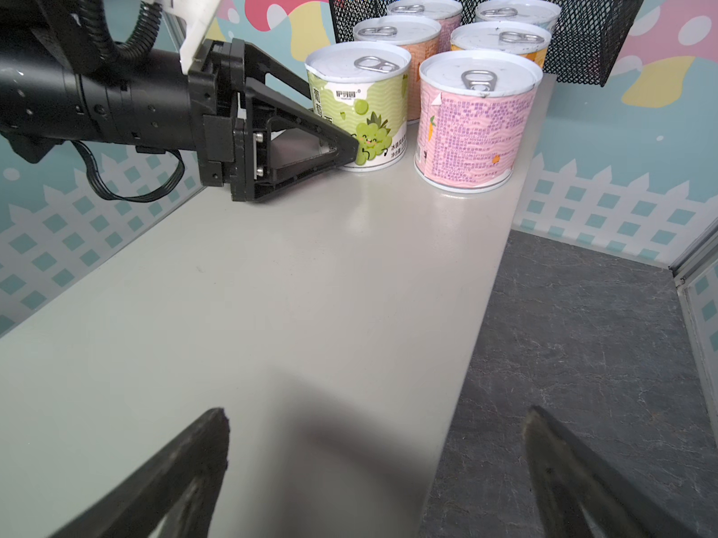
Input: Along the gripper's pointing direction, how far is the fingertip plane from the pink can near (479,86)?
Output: 0.14 m
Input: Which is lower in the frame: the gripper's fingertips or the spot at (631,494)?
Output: the spot at (631,494)
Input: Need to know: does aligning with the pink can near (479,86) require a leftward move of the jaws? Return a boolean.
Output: false
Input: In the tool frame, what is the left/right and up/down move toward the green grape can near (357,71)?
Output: 0.01 m left / 0.10 m up
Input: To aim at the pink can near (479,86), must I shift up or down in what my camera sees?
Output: up
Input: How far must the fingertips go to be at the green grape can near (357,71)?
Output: 0.20 m
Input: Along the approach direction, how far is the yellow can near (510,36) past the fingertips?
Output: 0.23 m
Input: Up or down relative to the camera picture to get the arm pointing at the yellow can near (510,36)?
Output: up
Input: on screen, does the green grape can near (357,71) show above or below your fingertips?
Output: above
